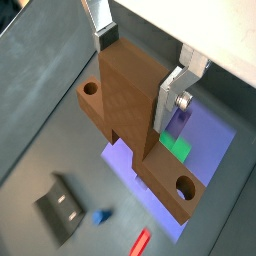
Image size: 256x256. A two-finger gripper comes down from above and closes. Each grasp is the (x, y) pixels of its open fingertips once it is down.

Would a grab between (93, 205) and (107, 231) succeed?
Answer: Yes

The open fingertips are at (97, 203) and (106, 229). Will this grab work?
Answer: Yes

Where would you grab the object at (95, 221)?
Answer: [[100, 203], [103, 228]]

